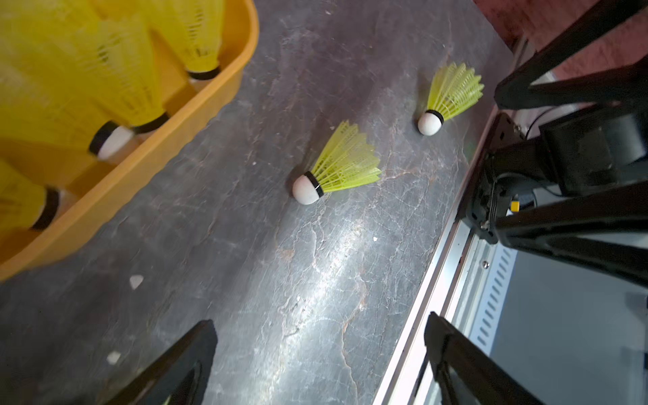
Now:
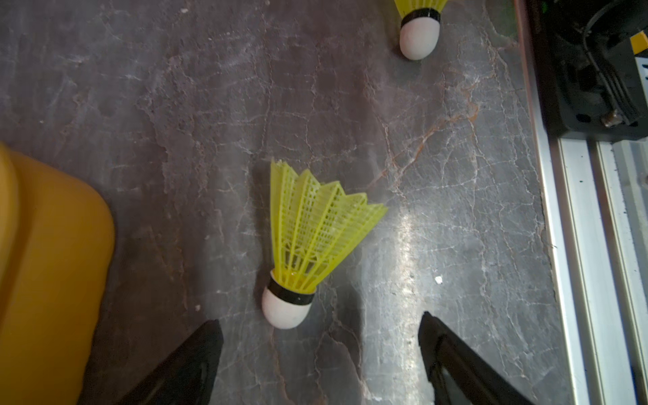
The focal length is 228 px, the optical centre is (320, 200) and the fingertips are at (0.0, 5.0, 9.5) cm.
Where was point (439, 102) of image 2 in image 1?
[420, 161]
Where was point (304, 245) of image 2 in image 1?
[340, 165]
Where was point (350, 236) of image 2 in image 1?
[360, 176]
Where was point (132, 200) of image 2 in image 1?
[249, 84]
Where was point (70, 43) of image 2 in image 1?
out of view
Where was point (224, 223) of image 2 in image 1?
[290, 133]
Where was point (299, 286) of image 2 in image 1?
[322, 183]
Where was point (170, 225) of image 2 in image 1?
[262, 112]
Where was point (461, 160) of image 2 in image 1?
[414, 195]
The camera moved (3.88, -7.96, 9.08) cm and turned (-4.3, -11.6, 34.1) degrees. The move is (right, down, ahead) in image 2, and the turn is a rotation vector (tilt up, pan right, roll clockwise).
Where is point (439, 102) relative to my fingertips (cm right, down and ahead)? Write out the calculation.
Same point in image 1: (420, 161)
Lens distortion: small
Without the rotation = (420, 161) rotated by (4.3, 11.6, -34.1) degrees = (430, 68)
Shift in y = 68 - 102 = -34 px
Pixels from centre = 68 - 200 = -132 px
Depth = (focal length * move down - pixels from centre * move ahead) / shift = (228 * (-7.96) - (-132) * 9.08) / (-34) = (-1814.88 - (-1198.56)) / (-34) = -616.32 / (-34) = 18.1 cm
Right of the camera ≈ 9.5 cm
Down from the camera ≈ -7.3 cm
From the fingertips = (right, down, depth) - fingertips = (9.5, -7.3, 18.1) - (0.0, 5.0, 9.5) = (9.5, -12.3, 8.6) cm
Between the fingers? no
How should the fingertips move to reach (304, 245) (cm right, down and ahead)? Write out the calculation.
Same point in image 1: (340, 165)
Lens distortion: small
Without the rotation = (340, 165) rotated by (4.3, 11.6, -34.1) degrees = (356, 128)
Shift in y = 128 - 245 = -117 px
Pixels from centre = 128 - 200 = -72 px
Depth = (focal length * move down - pixels from centre * move ahead) / shift = (228 * (-7.96) - (-72) * 9.08) / (-117) = (-1814.88 - (-653.76)) / (-117) = -1161.12 / (-117) = 9.9 cm
Right of the camera ≈ -0.7 cm
Down from the camera ≈ 1.8 cm
From the fingertips = (right, down, depth) - fingertips = (-0.7, 1.8, 9.9) - (0.0, 5.0, 9.5) = (-0.7, -3.2, 0.4) cm
Between the fingers? no
